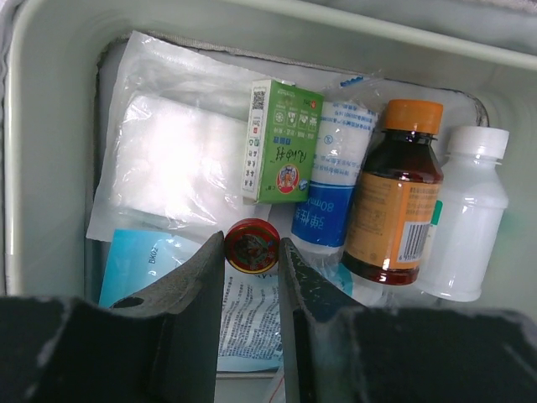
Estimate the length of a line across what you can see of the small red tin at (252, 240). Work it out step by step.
Real size ≈ 2.6 cm
Opposite edges: (252, 218), (252, 274)
Apparent size = 274 - 218 = 56 px
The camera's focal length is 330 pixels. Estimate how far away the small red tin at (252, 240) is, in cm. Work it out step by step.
Distance from the camera = focal length × real size / apparent size = 330 × 2.6 / 56 = 15.3 cm
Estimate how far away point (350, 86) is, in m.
0.17
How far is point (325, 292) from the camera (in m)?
0.08
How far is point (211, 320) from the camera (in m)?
0.10
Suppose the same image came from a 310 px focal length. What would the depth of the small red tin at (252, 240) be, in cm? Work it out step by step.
Distance from the camera = focal length × real size / apparent size = 310 × 2.6 / 56 = 14.4 cm
